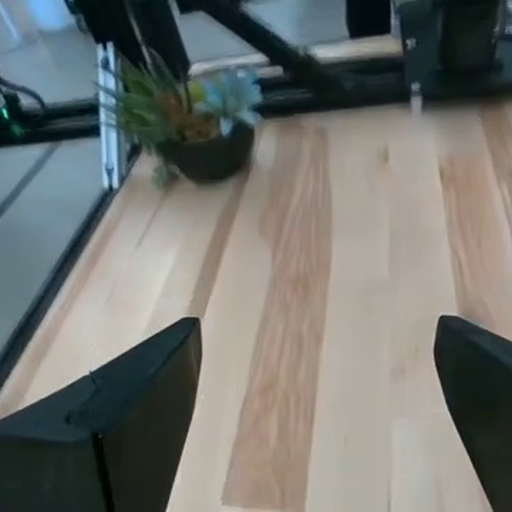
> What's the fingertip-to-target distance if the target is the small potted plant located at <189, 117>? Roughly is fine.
My estimate: 333 millimetres.
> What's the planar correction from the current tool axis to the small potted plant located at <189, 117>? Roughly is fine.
Go 87 millimetres to the left and 30 millimetres up.
